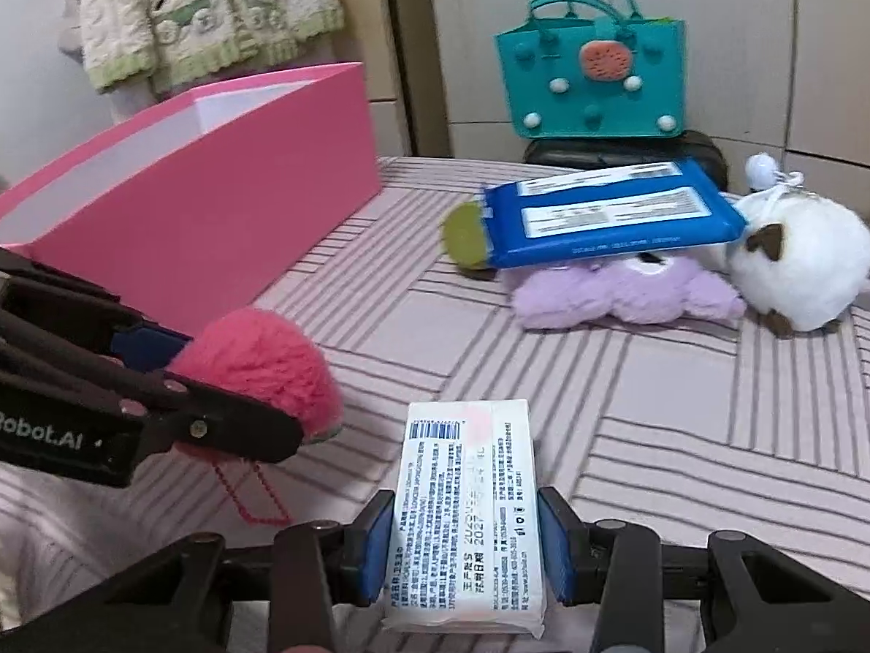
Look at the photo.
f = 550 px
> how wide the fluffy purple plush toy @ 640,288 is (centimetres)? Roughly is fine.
Just about 3 cm.
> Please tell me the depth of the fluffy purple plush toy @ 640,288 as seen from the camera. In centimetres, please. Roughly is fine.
It's roughly 25 cm from the lens.
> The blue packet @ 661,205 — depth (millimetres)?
Roughly 252 mm.
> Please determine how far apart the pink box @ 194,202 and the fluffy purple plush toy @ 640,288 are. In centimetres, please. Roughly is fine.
About 23 cm apart.
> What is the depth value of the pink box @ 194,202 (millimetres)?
Roughly 255 mm from the viewpoint.
